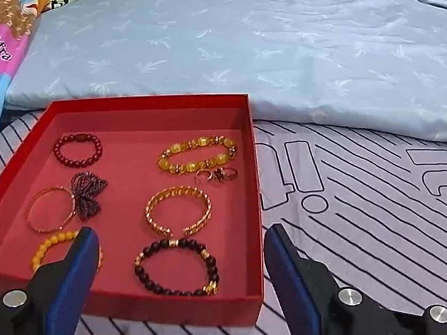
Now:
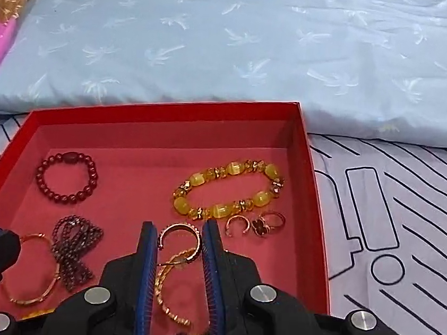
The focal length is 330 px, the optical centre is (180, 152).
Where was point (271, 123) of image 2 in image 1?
[228, 110]
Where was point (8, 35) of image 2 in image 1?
[22, 48]
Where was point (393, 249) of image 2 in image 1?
[319, 192]
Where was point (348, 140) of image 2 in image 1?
[288, 124]
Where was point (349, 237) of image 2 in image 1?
[285, 183]
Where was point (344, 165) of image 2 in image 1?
[283, 140]
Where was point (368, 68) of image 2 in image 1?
[307, 74]
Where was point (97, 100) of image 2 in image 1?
[102, 95]
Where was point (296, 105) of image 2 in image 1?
[245, 96]
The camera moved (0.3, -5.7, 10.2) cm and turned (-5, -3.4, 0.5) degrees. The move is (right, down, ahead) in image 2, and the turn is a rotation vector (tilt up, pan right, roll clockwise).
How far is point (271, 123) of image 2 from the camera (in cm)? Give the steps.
Same point in image 1: (228, 110)
Lens distortion: small
With the camera's turn undone = (228, 110) rotated by (5, 3.4, -0.5) degrees = (249, 79)
Parallax in y = 79 - 123 = -44 px
Pixels from centre = 79 - 152 = -73 px
Depth = (focal length * move down - pixels from centre * move ahead) / parallax = (330 * (-5.7) - (-73) * 10.2) / (-44) = (-1881 - (-744.6)) / (-44) = -1136.4 / (-44) = 25.8 cm
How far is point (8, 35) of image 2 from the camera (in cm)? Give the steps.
Same point in image 1: (22, 48)
Lens distortion: too large to triangulate
Depth by eye: about 43.5 cm
